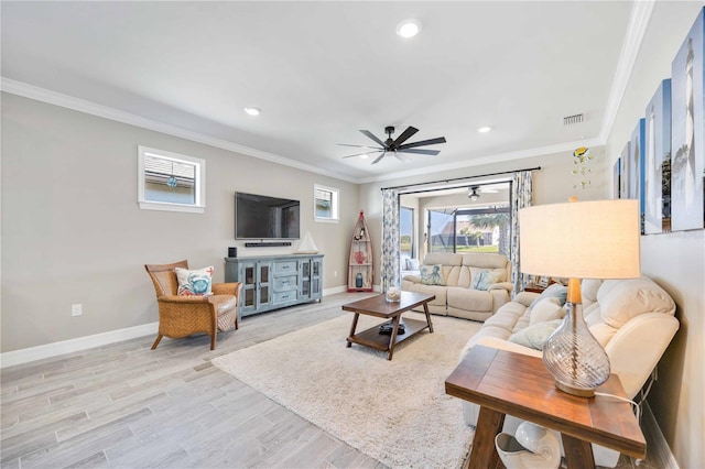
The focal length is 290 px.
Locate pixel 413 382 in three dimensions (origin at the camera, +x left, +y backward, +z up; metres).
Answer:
(-0.50, -2.40, -1.22)

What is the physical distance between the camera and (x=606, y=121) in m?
3.54

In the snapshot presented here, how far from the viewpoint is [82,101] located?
3.15 meters

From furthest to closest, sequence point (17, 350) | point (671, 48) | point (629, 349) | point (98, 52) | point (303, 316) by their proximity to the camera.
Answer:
1. point (303, 316)
2. point (17, 350)
3. point (98, 52)
4. point (671, 48)
5. point (629, 349)

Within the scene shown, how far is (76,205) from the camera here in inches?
124

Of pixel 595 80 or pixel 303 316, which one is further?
pixel 303 316

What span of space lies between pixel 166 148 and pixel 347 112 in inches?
96.7

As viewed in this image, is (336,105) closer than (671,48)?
No

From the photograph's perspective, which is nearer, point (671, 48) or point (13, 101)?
point (671, 48)

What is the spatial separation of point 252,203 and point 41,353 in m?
2.92

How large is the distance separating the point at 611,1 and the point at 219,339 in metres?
4.45

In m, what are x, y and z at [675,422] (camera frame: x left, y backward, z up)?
(-1.56, -1.41, -0.90)

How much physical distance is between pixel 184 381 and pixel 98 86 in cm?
291

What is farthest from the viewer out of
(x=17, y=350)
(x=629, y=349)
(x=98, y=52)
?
(x=17, y=350)

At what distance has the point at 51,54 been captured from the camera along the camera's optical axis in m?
2.36

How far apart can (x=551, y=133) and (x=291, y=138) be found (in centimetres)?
363

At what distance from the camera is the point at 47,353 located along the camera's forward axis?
2969 mm

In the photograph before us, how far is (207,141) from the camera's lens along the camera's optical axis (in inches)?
167

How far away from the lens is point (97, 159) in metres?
3.30

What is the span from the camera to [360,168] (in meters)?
6.04

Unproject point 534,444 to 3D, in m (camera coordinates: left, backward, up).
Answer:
(-0.73, -1.17, -0.84)

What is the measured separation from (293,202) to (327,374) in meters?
3.54

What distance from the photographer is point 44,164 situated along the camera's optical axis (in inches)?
117
